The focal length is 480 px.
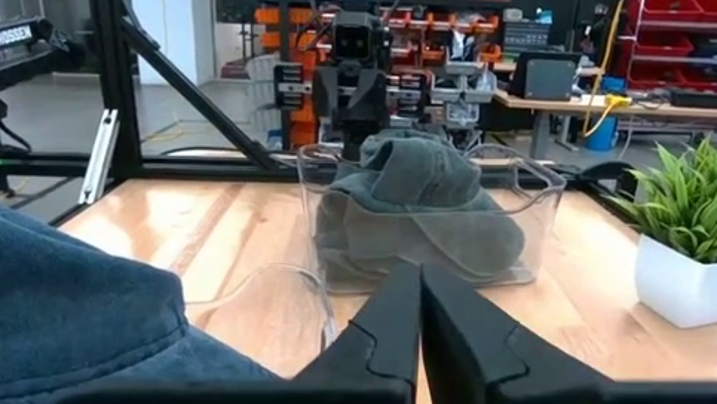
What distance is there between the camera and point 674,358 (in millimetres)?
369

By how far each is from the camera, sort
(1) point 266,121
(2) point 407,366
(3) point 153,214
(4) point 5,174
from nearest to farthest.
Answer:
(2) point 407,366, (3) point 153,214, (4) point 5,174, (1) point 266,121

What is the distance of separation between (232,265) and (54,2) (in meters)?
4.92

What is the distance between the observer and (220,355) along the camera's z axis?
18.6cm

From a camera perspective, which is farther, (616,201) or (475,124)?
(475,124)

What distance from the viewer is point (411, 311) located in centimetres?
7.8

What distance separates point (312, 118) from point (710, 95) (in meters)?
1.97

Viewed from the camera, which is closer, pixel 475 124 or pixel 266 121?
pixel 475 124

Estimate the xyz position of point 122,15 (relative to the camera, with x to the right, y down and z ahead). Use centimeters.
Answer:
(-32.9, -26.0, 66.4)

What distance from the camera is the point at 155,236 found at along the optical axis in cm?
55.0

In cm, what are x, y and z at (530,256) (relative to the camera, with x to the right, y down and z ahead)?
(17.0, 5.4, 46.7)

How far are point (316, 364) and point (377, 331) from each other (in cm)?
1.2

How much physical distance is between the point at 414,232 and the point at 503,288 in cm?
11.4

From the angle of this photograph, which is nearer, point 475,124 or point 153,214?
point 153,214

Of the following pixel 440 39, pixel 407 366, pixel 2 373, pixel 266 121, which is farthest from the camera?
pixel 266 121

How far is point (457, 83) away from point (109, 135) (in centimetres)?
176.9

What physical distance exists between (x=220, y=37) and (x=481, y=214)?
4.93 m

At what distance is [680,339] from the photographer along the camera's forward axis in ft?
1.29

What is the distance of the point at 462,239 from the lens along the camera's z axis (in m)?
0.44

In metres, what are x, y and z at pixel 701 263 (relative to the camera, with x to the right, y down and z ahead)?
(0.279, 0.050, 0.379)

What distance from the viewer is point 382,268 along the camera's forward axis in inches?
17.34

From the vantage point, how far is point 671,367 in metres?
0.36

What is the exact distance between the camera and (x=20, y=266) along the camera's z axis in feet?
0.46
